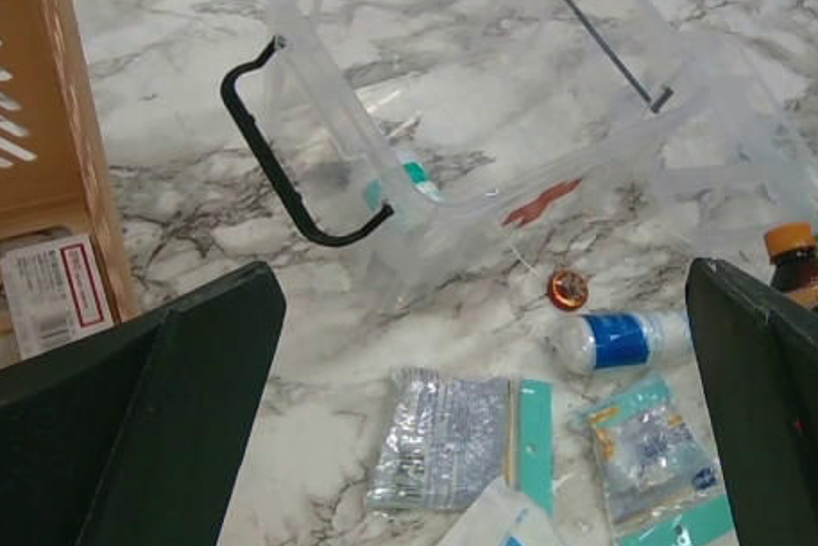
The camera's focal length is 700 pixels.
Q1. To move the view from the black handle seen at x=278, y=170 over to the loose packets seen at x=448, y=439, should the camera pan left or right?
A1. right

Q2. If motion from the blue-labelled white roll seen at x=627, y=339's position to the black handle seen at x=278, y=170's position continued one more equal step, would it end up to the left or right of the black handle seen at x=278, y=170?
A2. left

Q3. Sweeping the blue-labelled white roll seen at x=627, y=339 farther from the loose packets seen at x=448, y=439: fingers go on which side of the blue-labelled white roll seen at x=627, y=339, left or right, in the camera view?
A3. left

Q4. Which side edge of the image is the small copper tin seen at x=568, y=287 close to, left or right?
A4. right

